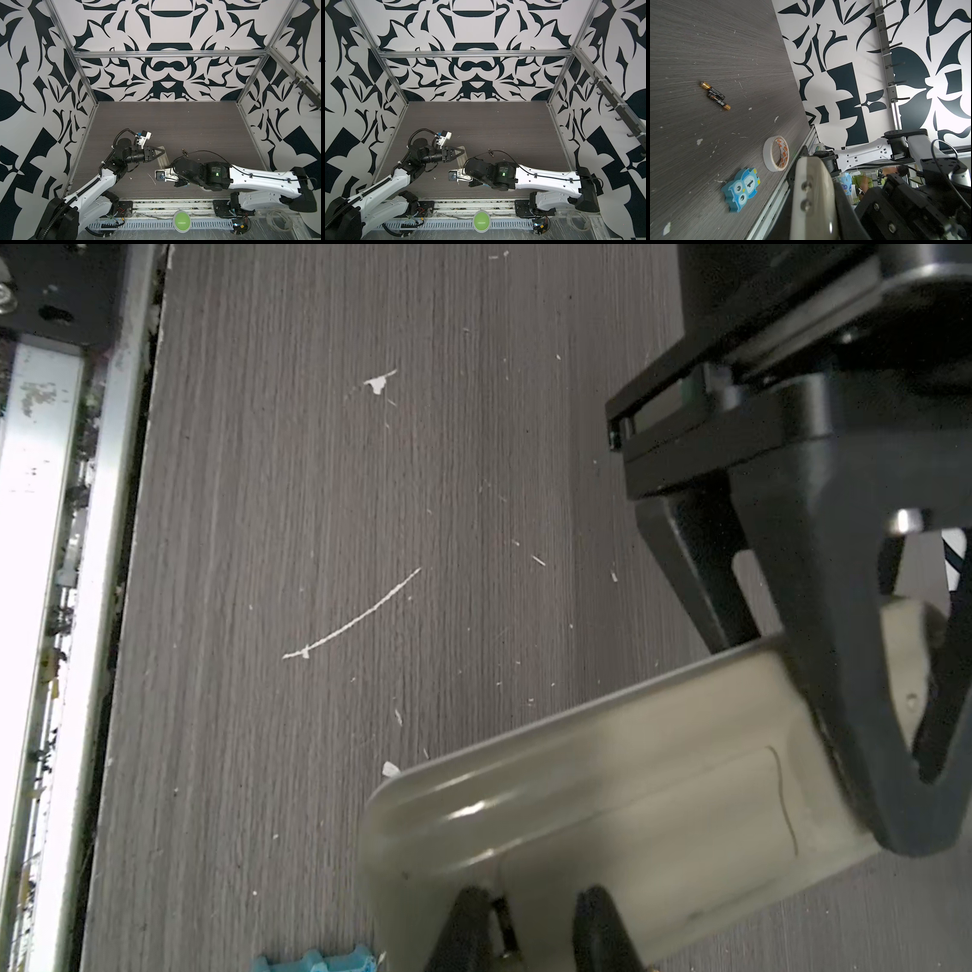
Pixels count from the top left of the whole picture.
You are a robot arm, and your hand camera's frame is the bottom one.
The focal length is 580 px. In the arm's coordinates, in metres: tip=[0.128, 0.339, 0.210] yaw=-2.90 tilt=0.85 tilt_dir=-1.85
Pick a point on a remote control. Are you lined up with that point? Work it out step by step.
Remote control: at (642, 806)
Going straight down, the gripper lands at: (526, 914)
Offset right in the picture ≈ 0.018 m
Offset up in the picture ≈ 0.015 m
Picture right, in the arm's axes = (cos(yaw), sin(yaw)) = (cos(-2.90), sin(-2.90)) = (-0.971, -0.239)
Picture up, in the arm's axes = (-sin(yaw), cos(yaw)) = (0.239, -0.971)
Move = offset right × picture right + offset up × picture up = 0.018 × (-0.971, -0.239) + 0.015 × (0.239, -0.971) = (-0.014, -0.019) m
Target = tip + move = (0.128, 0.339) + (-0.014, -0.019) = (0.114, 0.320) m
Distance to move = √((-0.014)² + (-0.019)²) = 0.024 m
Lined up (within 0.02 m)? 0.024 ≥ 0.02, so no
